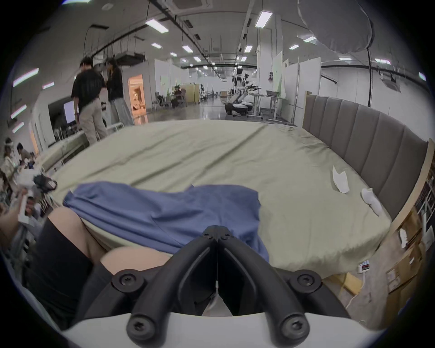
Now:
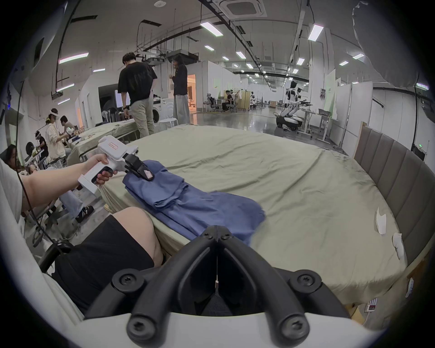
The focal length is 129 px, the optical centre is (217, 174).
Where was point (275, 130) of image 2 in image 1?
[225, 117]
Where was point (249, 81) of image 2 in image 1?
[199, 74]
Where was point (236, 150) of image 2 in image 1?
[168, 139]
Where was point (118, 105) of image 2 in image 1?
[68, 120]
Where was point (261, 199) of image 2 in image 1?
[180, 178]
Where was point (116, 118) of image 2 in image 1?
[68, 134]
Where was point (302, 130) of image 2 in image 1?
[252, 113]
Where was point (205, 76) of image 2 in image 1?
[152, 75]
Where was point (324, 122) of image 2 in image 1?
[273, 103]
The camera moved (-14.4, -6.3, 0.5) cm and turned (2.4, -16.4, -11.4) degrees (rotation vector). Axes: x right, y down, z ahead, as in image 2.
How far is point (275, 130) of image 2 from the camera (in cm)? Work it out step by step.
In image 1: (225, 117)
Lens distortion: too large to triangulate
Depth ≈ 338.0 cm
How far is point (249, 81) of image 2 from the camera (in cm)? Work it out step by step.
In image 1: (199, 74)
Lens distortion: too large to triangulate
Depth ≈ 632.3 cm
